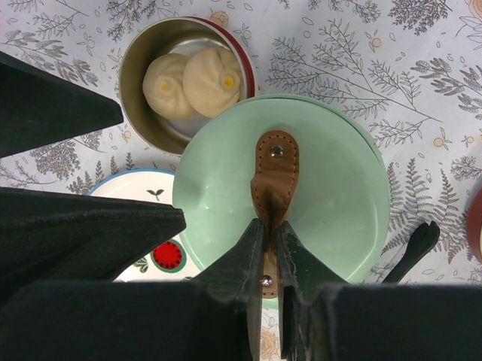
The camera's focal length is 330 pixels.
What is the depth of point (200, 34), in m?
0.29
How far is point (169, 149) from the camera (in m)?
0.29
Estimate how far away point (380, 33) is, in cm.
28.5
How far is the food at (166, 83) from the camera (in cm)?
27.8
